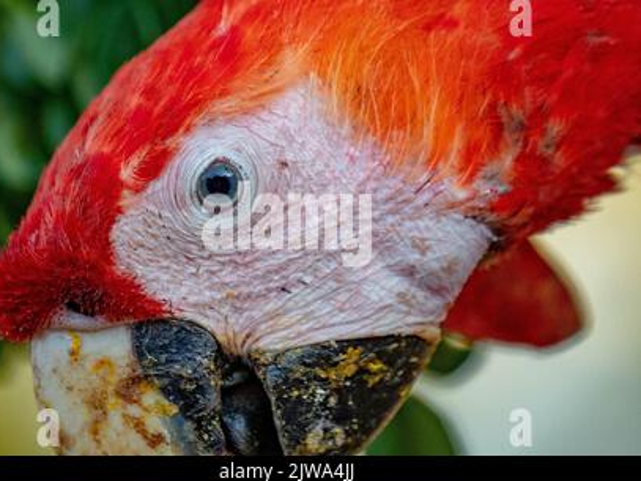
The camera's distance to the green leaf at (414, 434) comes out to 21.8 in.
